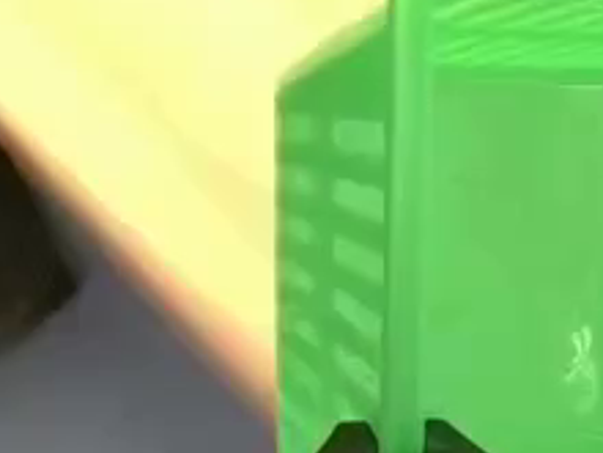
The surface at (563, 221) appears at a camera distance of 0.190 m.
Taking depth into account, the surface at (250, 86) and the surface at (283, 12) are 0.040 m apart.
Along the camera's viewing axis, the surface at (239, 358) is 0.283 m out.
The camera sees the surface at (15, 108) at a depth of 0.302 m.
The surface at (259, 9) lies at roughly 0.353 m from the camera.
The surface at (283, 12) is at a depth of 0.355 m.
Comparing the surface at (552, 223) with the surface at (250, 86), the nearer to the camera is the surface at (552, 223).
